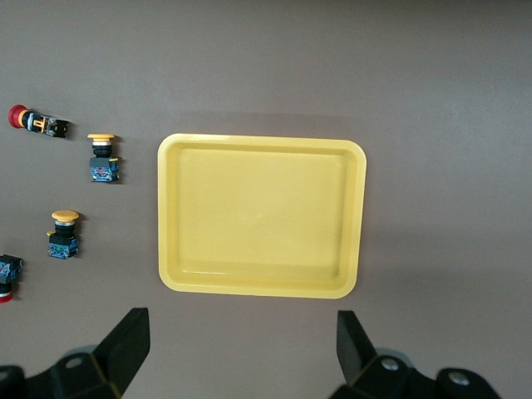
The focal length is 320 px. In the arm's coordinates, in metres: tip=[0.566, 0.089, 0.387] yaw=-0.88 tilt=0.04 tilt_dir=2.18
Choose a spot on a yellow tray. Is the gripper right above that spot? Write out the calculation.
Yellow tray: pixel (261, 212)
Where the gripper would land: (267, 209)
Gap right in the picture ≈ -0.012 m
Gap up in the picture ≈ -0.005 m
Picture right, in the arm's axes = (cos(yaw), sin(yaw)) = (cos(-0.88), sin(-0.88)) = (0.637, -0.771)
Picture up, in the arm's axes = (-sin(yaw), cos(yaw)) = (0.771, 0.637)
Move = gap right · picture right + gap up · picture up = -0.012 · (0.637, -0.771) + (-0.005) · (0.771, 0.637) = (-0.011, 0.006) m
New position = tip + move = (0.566, 0.089) + (-0.011, 0.006) = (0.555, 0.095) m
Distance to move = √((-0.011)² + 0.006²) = 0.013 m
Lined up (within 0.02 m)? 0.013 < 0.02, so yes
